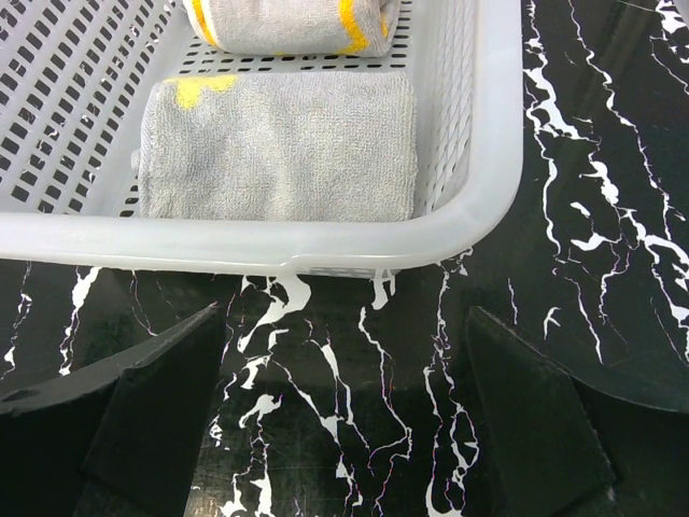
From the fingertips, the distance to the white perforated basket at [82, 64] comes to 24.2 centimeters.
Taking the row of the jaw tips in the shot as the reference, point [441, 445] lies below it.
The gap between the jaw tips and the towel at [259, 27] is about 19.8 centimeters.
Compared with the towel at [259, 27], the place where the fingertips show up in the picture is lower.
